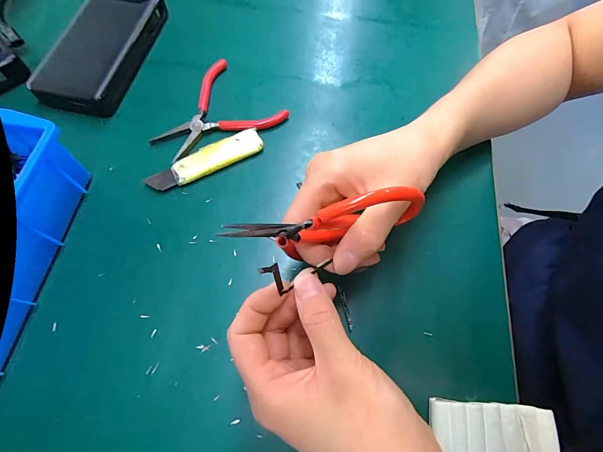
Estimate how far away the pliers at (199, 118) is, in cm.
32.4
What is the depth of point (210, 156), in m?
0.294
